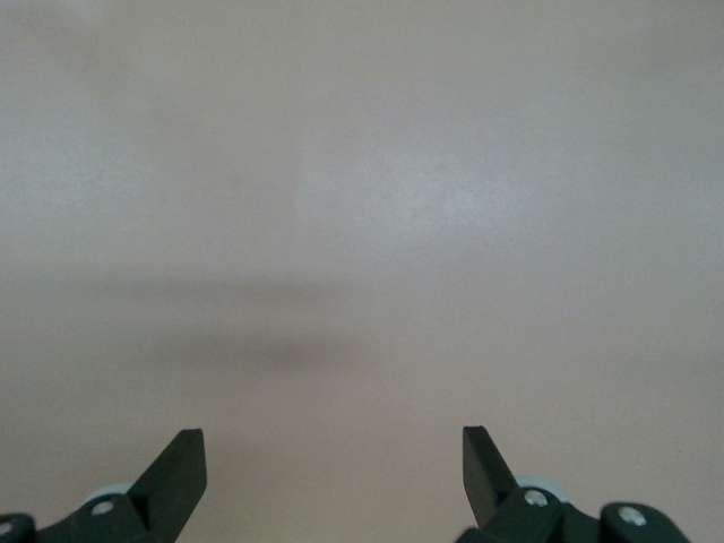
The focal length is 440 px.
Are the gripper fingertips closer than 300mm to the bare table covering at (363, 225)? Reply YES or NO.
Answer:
NO.
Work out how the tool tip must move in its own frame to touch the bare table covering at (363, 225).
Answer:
Right: 13mm, up: 74mm and forward: 424mm.
